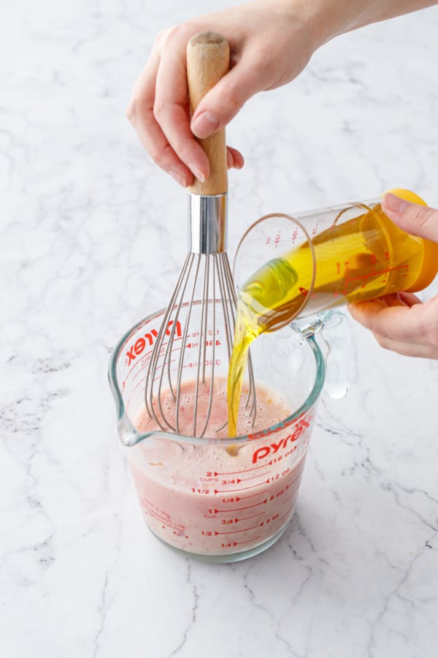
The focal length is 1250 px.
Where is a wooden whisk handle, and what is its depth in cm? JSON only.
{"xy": [198, 85], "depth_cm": 74.6}
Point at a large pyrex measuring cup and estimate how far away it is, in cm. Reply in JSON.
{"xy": [220, 470], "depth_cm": 80.7}
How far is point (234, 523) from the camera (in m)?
0.810
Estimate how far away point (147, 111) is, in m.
0.810
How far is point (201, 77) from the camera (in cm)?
74.3
